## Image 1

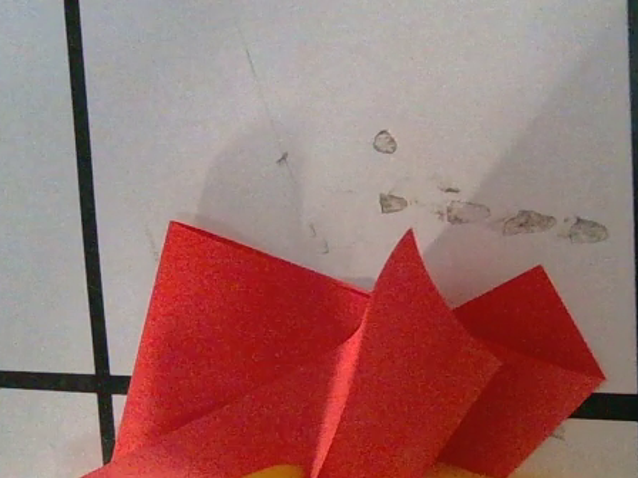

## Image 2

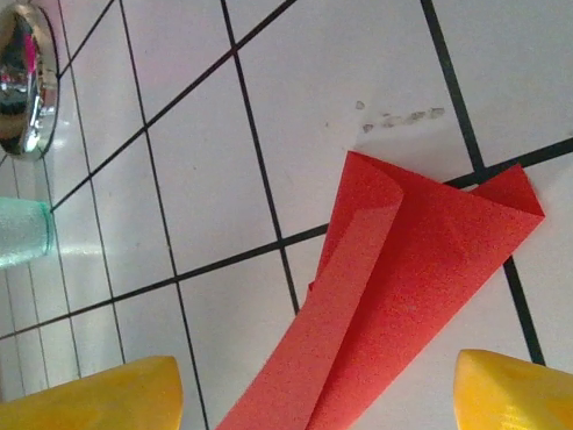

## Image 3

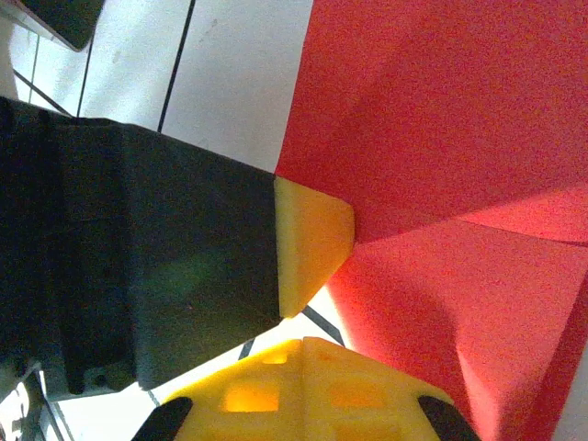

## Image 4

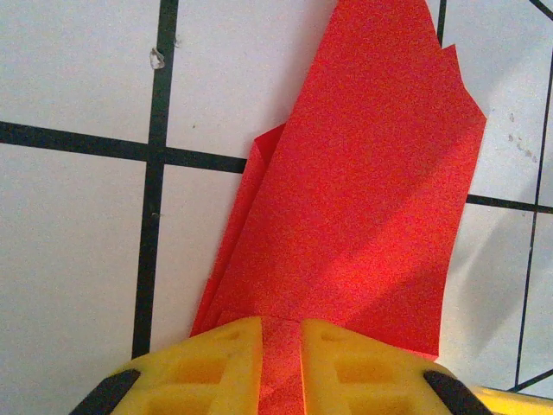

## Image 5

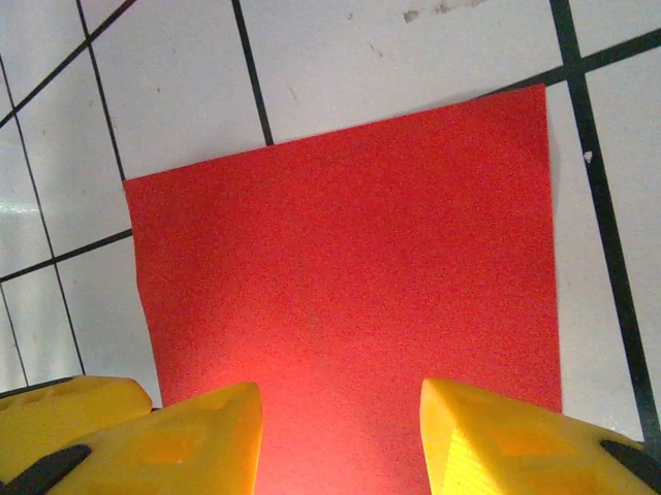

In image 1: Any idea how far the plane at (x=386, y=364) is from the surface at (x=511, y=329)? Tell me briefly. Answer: The distance is about 0.8 inches.
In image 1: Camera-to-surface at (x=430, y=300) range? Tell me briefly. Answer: 3.0 inches, roughly.
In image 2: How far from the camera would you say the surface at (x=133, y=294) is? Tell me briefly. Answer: Approximately 13.0 inches.
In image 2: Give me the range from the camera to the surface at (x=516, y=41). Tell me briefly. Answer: It's roughly 5.3 inches from the lens.
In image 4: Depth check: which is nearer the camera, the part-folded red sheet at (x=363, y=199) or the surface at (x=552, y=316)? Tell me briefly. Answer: the part-folded red sheet at (x=363, y=199)
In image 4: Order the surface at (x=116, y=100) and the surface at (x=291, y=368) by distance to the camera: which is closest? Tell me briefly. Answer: The surface at (x=116, y=100), by the look of it.
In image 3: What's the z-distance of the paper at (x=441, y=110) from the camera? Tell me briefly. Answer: 3.9 inches from the camera.
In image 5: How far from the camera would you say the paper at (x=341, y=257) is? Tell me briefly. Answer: Depth: 5.8 inches.
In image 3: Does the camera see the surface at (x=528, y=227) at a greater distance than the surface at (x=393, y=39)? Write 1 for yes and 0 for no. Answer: 0
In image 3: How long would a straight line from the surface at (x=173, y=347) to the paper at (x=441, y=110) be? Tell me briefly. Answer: They're about 3.6 inches apart.
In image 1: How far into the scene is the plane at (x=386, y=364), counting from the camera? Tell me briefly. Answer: About 3.1 inches from the camera.
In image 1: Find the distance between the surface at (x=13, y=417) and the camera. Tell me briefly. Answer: About 4.9 inches.
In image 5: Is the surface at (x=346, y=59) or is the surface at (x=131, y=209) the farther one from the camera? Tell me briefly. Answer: I'd go with the surface at (x=131, y=209).
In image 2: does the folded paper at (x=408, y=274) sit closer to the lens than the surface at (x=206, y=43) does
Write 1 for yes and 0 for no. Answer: 1
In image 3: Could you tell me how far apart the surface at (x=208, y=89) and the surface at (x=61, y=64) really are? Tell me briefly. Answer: Just about 7.0 inches.
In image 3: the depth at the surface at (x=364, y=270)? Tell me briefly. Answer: Close to 4.5 inches.
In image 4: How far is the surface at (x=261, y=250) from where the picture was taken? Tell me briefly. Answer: Estimated at 3.6 inches.
